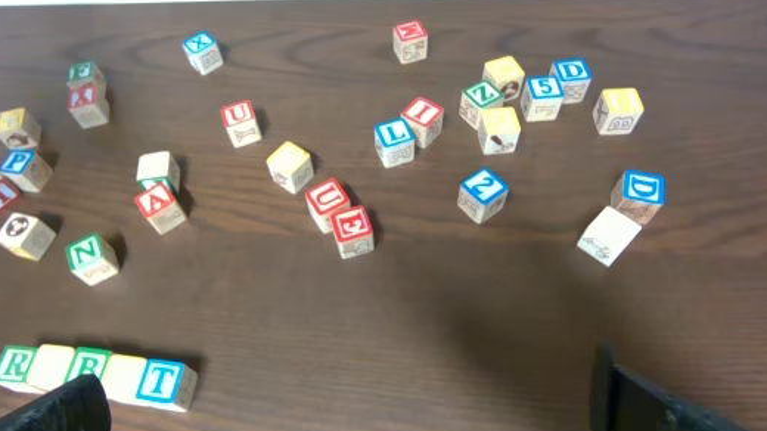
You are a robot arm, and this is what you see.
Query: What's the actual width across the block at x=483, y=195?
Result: Around 4.1 cm
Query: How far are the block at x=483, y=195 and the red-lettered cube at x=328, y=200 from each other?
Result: Around 13.1 cm
